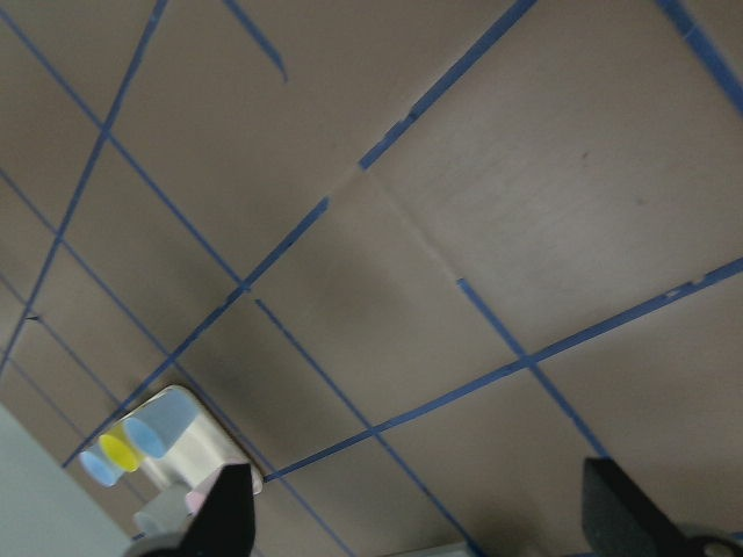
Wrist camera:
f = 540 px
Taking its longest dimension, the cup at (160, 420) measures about 10 centimeters.
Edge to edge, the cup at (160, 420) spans 7 centimeters.
